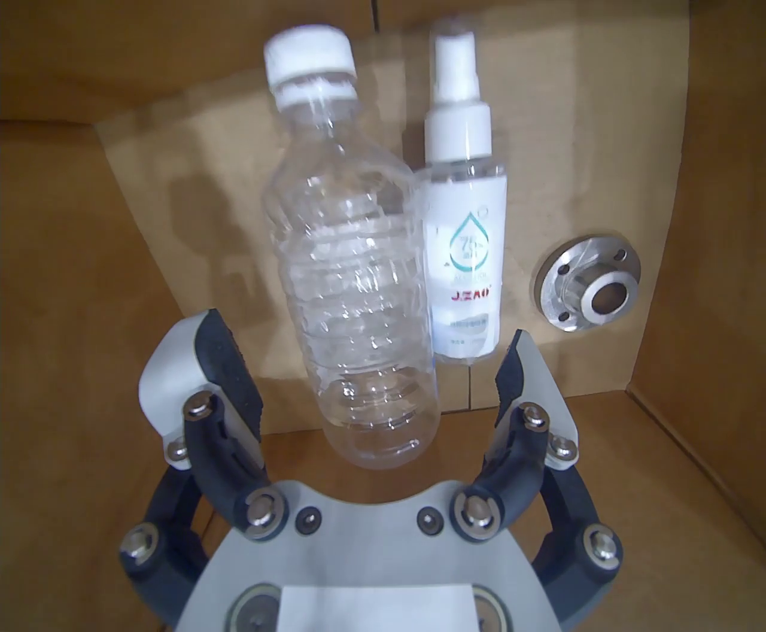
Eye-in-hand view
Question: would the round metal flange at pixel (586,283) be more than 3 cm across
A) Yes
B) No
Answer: A)

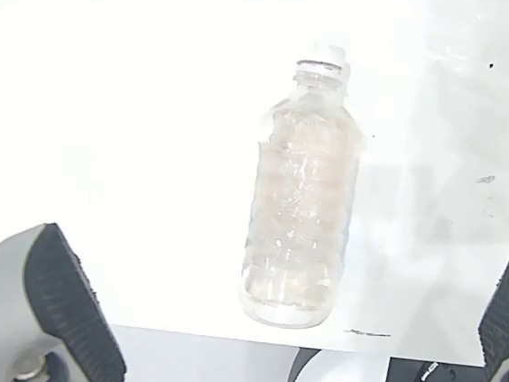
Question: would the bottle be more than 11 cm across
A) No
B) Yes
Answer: A)

